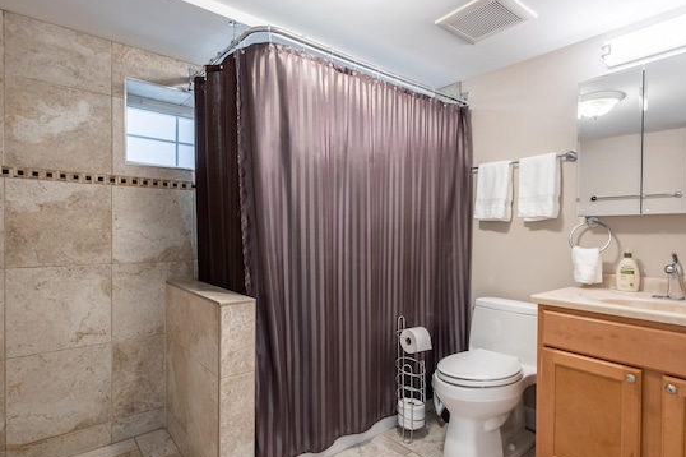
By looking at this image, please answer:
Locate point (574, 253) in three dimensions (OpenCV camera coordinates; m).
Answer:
(1.21, 0.13, 2.00)

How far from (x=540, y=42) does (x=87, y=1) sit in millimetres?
2219

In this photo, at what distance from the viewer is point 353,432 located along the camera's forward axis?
1979 mm

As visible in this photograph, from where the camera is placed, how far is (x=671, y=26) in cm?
176

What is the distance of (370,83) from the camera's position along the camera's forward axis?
2.06 meters

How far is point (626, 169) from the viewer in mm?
1889

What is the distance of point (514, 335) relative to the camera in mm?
2117

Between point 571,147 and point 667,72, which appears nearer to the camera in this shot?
point 667,72

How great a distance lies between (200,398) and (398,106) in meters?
1.80

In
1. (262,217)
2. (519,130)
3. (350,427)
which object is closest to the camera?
(262,217)

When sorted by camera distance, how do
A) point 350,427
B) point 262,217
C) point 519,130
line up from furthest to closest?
point 519,130
point 350,427
point 262,217

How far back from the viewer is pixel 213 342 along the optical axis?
1.54 m

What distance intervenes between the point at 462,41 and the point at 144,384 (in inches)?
101

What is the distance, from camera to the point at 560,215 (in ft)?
7.11

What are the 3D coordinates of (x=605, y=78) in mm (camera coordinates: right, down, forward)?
(1323, -756, 1944)

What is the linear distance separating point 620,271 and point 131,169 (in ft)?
8.43

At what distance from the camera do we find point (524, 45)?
2121 millimetres

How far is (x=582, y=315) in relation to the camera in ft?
5.08

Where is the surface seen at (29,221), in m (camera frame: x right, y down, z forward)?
(-1.48, -0.03, 1.81)

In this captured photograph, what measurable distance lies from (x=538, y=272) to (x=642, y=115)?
0.94 m

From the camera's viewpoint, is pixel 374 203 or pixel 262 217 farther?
pixel 374 203

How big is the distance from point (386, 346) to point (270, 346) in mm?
733

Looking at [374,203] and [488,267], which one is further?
[488,267]
